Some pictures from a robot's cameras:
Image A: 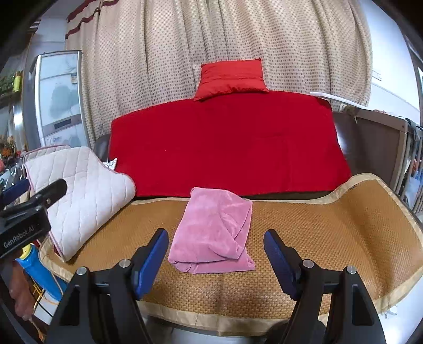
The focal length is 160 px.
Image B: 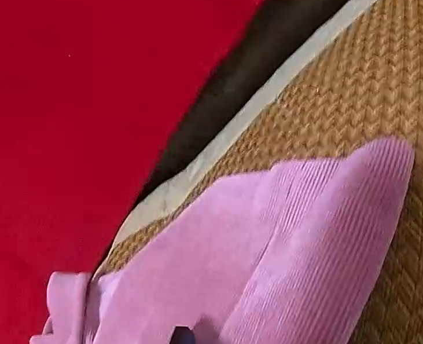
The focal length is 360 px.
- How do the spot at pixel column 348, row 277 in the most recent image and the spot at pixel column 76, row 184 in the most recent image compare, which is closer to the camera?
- the spot at pixel column 348, row 277 in the most recent image
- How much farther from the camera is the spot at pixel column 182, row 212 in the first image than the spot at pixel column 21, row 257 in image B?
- 21.3 centimetres
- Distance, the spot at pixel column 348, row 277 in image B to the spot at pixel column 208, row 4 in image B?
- 26.3 centimetres
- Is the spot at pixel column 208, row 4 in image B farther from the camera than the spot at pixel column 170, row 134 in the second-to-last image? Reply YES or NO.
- NO
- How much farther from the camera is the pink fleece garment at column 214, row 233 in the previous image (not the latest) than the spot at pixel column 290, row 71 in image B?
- 13.2 centimetres
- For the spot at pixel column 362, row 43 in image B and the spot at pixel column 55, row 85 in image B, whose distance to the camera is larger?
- the spot at pixel column 55, row 85 in image B
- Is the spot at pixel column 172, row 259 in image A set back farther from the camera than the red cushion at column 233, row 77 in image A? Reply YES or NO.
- NO
